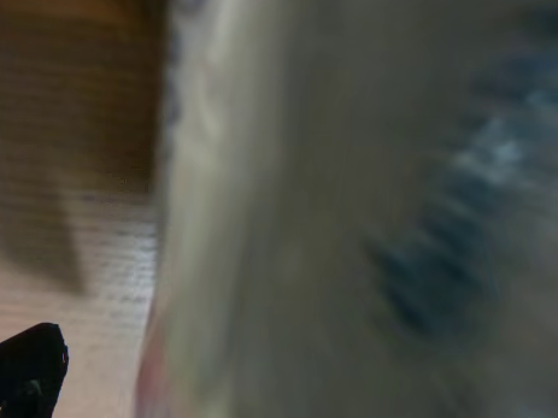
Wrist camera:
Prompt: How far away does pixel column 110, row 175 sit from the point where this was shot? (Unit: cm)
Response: Around 9.1 cm.

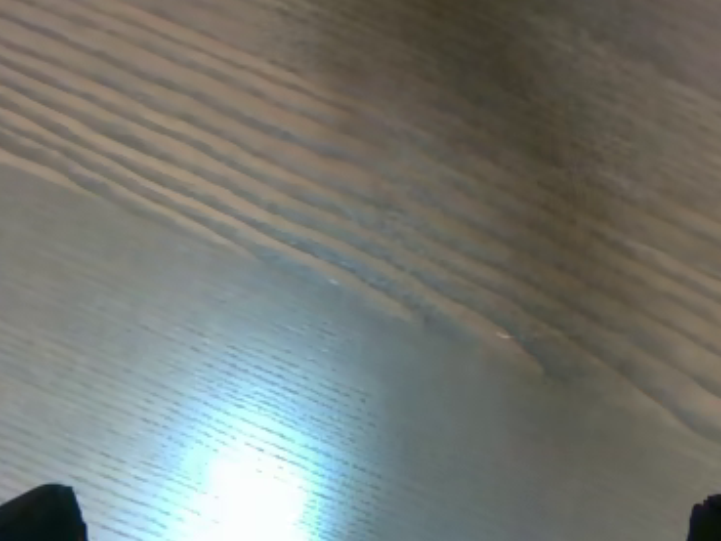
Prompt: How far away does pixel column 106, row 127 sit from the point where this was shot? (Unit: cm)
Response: Around 27.8 cm.

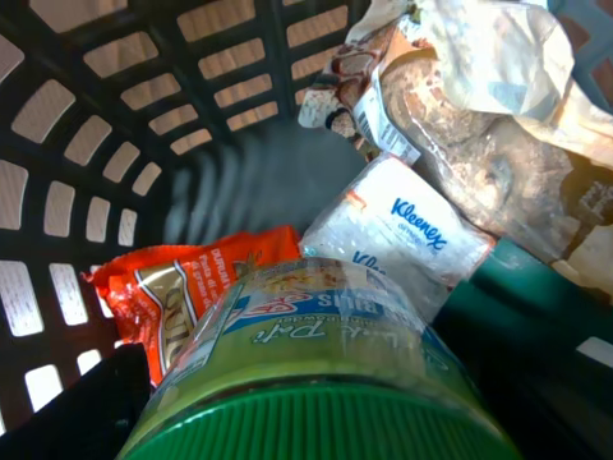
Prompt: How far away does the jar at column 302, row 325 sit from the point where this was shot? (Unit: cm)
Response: Around 7.6 cm.

